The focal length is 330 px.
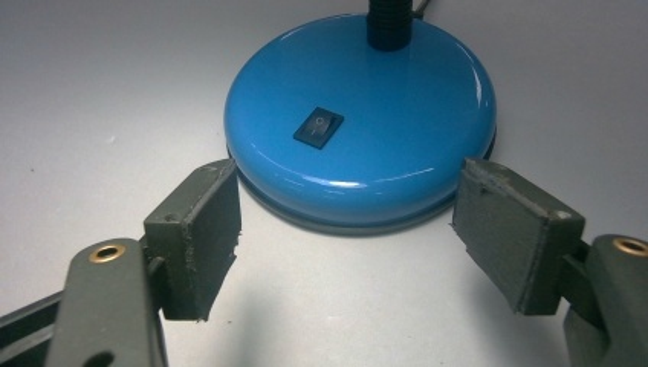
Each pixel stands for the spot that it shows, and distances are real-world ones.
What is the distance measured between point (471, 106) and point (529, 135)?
4.3 centimetres

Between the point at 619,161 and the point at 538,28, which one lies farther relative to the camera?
the point at 538,28

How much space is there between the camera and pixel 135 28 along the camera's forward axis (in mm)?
267

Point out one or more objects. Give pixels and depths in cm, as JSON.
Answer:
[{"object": "small black switch", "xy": [320, 126], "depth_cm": 15.1}, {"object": "dark stem", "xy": [390, 23], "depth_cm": 16.8}]

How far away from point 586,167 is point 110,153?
0.251 meters

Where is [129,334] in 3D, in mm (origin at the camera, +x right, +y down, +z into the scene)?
(-28, 22, 48)

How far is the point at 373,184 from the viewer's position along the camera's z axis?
137 mm

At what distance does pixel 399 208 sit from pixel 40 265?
16.8 cm

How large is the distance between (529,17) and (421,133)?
15.4cm

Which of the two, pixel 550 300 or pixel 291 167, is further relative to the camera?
pixel 291 167

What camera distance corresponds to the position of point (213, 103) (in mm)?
207

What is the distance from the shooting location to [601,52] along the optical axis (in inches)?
7.83

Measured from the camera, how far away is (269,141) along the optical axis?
15.2 centimetres

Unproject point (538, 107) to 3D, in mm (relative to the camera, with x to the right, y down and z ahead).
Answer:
(117, -41, 180)

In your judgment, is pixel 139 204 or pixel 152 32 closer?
pixel 139 204

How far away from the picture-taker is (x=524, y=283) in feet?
0.241

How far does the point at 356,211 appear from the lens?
5.45 inches

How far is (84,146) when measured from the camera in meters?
0.197
